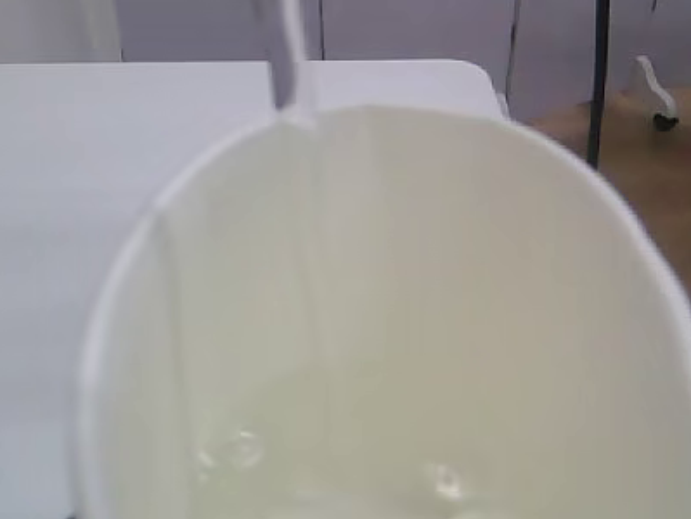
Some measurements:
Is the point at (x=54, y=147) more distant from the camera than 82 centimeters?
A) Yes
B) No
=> B
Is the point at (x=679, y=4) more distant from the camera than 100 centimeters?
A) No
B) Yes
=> B
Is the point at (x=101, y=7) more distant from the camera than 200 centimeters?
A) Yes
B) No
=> B
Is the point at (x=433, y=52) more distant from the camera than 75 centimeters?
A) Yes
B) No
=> A
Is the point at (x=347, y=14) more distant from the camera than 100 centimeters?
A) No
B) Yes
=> B
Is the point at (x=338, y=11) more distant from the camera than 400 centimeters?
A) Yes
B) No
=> B
